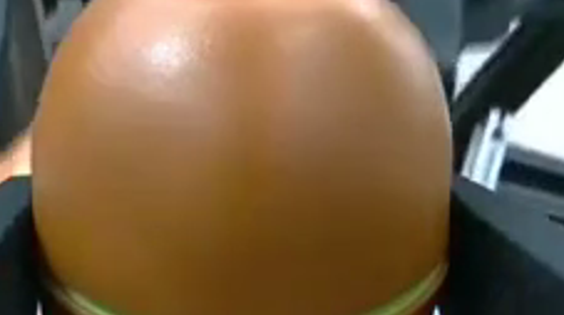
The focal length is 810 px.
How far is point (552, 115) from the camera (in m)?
2.452
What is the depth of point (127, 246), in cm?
8.6
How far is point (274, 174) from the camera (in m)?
0.083
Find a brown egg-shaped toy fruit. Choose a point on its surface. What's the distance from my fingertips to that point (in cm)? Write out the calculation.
Where the fingertips would meet: pixel (251, 219), depth: about 11.0 cm
Brown egg-shaped toy fruit: pixel (247, 132), depth: about 8.3 cm
Ahead = object depth - fingertip depth = 8.3 - 11.0 = -2.7 cm
Right of the fingertips: about -0.3 cm
Down from the fingertips: about -1.4 cm
Straight-line distance = sqrt(ahead^2 + right^2 + down^2) = sqrt((-2.7)^2 + (-0.3)^2 + (-1.4)^2) = 3.1 cm
